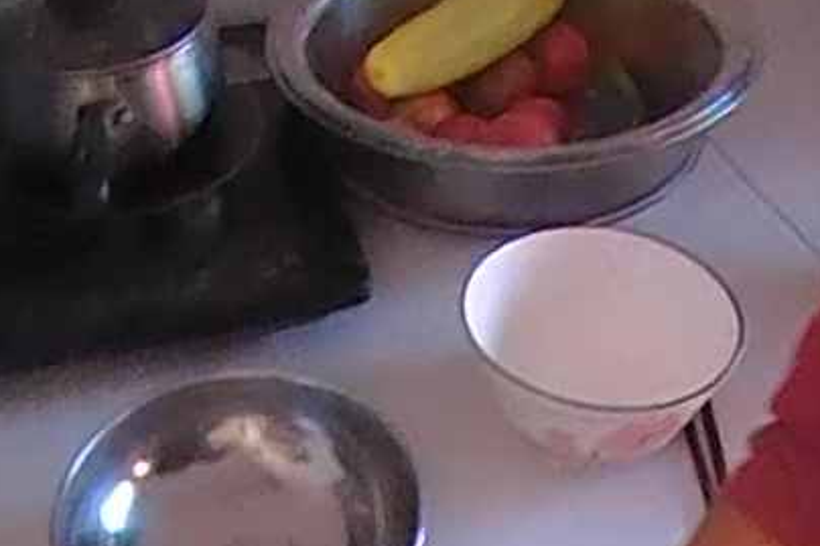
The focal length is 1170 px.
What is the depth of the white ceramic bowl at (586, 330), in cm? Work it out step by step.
Opposite edges: (465, 332), (744, 332)
Actual span ≈ 16.5 cm
Span in the image = 744 − 465 = 279 px
Depth = focal length × actual span / span in the image = 1170 × 16.5 / 279 = 69.2 cm
